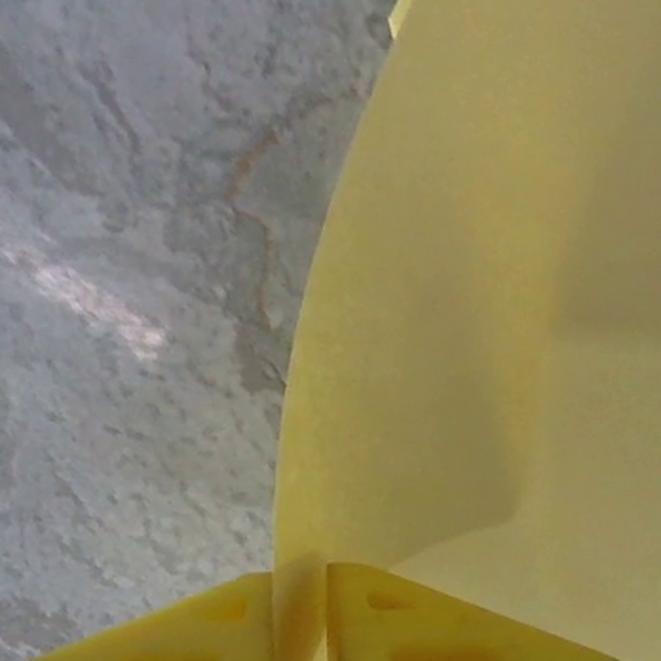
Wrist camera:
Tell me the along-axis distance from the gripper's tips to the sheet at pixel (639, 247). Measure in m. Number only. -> 0.018
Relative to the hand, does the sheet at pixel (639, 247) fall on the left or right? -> right
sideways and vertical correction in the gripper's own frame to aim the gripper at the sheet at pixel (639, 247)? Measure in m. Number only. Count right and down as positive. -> 0.041, -0.041
